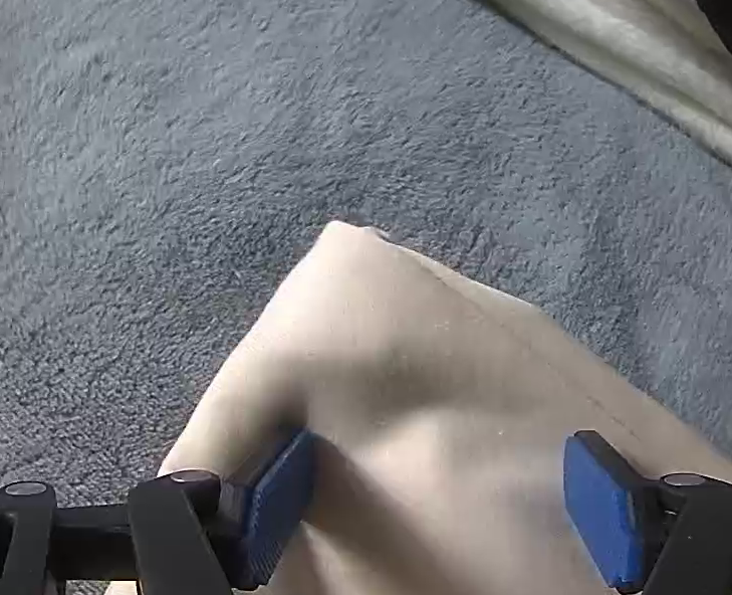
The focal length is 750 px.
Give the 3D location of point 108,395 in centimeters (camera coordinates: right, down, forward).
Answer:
(-6.4, 2.4, 17.8)

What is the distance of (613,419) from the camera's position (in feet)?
0.506

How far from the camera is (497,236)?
24.0cm

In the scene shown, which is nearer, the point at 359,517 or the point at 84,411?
the point at 359,517

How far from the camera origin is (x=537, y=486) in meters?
0.144

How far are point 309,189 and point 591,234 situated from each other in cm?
10.1

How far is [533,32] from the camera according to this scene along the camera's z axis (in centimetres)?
28.2

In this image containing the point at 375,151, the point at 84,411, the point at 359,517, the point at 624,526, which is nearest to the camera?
the point at 624,526

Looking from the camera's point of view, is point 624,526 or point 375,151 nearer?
point 624,526

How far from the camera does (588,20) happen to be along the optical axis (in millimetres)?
270

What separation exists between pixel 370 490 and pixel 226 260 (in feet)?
0.287

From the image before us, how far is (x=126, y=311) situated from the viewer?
0.621 ft

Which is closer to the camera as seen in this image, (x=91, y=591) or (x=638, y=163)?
(x=91, y=591)

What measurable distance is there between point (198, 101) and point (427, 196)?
7.8cm

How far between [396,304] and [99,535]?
7.4cm

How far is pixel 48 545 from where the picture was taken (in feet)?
0.291

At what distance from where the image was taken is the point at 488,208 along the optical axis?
24.4 centimetres

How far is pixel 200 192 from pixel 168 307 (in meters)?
0.036

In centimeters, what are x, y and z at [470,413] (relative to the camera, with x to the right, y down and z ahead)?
(2.0, 2.3, 14.7)

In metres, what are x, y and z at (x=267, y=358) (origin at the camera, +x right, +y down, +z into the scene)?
(-0.019, 0.012, 0.145)

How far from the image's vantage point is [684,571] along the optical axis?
0.081 meters

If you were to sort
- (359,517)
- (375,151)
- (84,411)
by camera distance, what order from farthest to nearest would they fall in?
(375,151)
(84,411)
(359,517)

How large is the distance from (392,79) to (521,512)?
16.3cm
